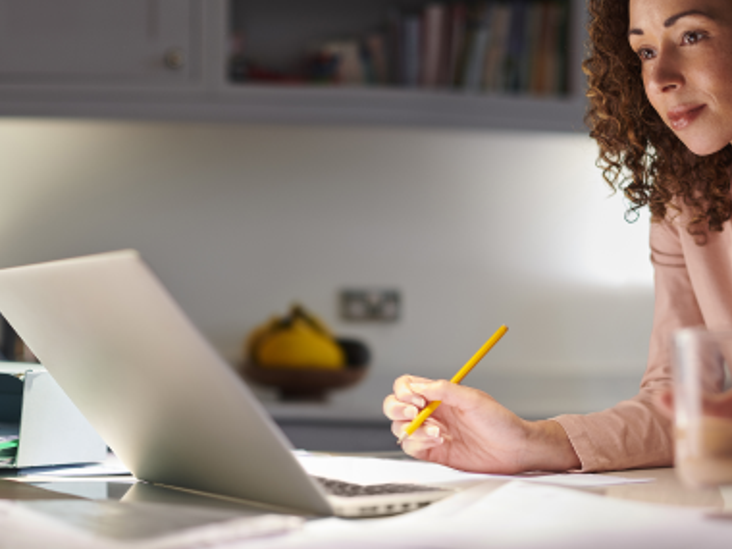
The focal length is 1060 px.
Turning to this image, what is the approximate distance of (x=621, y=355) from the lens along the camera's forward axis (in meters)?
2.83

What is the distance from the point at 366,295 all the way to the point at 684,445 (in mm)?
2250

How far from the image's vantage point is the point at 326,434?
89.1 inches

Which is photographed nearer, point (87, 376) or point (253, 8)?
point (87, 376)

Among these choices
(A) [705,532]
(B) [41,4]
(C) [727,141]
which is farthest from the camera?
(B) [41,4]

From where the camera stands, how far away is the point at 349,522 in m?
0.55

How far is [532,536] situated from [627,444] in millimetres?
450

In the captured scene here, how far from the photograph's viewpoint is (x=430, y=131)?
2611 millimetres

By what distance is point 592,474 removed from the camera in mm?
822

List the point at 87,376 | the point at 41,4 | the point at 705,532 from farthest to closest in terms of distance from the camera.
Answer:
the point at 41,4
the point at 87,376
the point at 705,532

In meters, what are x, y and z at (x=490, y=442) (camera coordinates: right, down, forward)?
(0.10, 0.14, 0.86)

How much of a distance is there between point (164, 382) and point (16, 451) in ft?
0.94

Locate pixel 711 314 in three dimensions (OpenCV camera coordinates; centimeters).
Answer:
(40, 5, 120)

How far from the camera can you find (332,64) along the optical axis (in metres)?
2.57

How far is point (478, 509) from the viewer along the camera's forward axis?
56cm

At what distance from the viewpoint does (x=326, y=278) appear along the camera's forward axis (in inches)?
109

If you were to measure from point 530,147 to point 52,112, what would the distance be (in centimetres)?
117

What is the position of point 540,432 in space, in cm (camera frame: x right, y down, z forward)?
(15, 13, 88)

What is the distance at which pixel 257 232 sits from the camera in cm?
277

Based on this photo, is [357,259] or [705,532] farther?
[357,259]

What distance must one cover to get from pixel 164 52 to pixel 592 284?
1.25m

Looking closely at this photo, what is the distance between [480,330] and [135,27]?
1127mm
